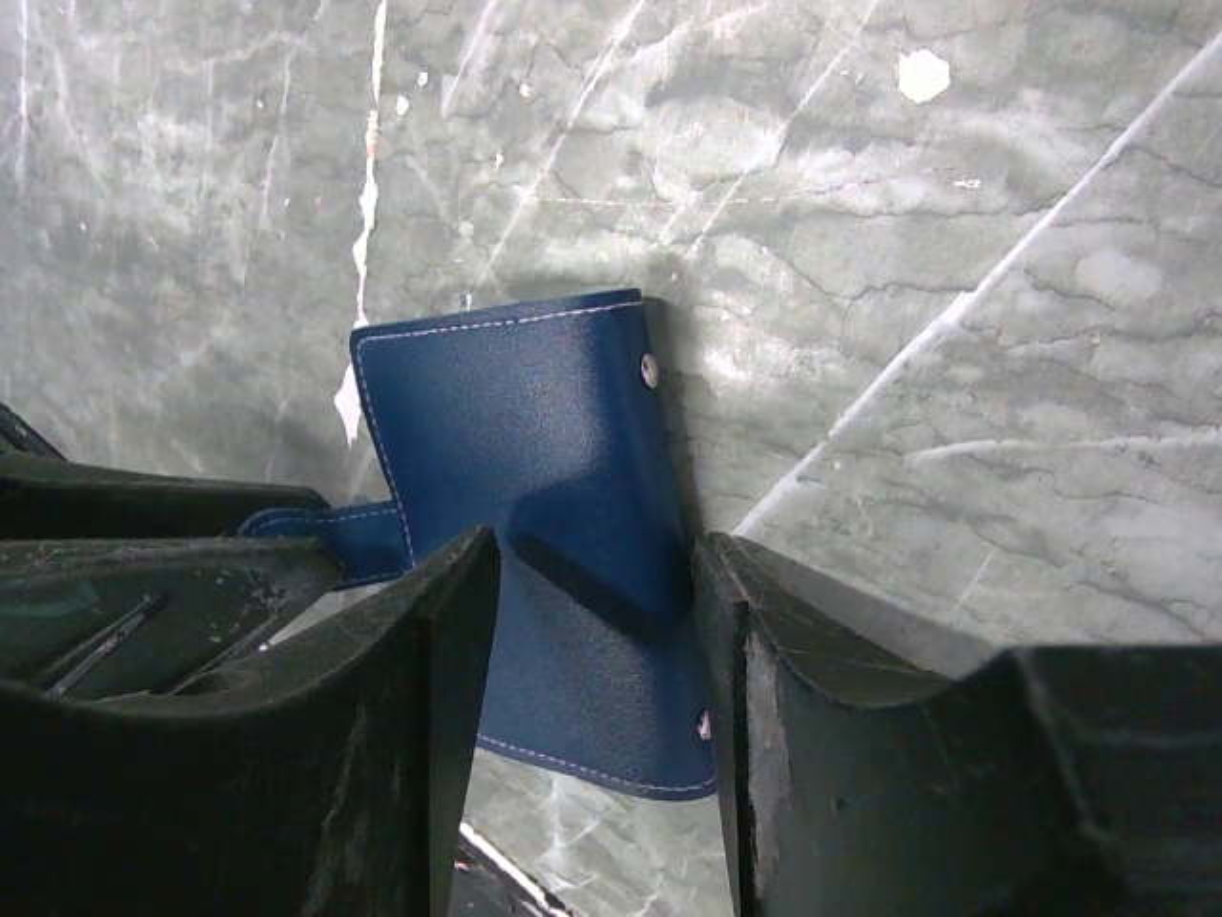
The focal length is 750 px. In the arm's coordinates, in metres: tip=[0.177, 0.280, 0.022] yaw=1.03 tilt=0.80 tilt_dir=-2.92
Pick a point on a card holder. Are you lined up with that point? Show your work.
Card holder: at (556, 461)
Where the gripper would land if lowered straight down: (609, 537)
Gap right in the picture ≈ -0.008 m
Gap up in the picture ≈ 0.016 m
Picture right, in the arm's axes = (cos(yaw), sin(yaw)) = (cos(1.03), sin(1.03)) = (0.515, 0.857)
Picture up, in the arm's axes = (-sin(yaw), cos(yaw)) = (-0.857, 0.515)
Move = gap right × picture right + gap up × picture up = -0.008 × (0.515, 0.857) + 0.016 × (-0.857, 0.515) = (-0.018, 0.001) m
New position = tip + move = (0.177, 0.280) + (-0.018, 0.001) = (0.159, 0.281) m
Length of the move = √((-0.018)² + 0.001²) = 0.018 m
Lined up (within 0.02 m)? 0.018 < 0.02, so yes
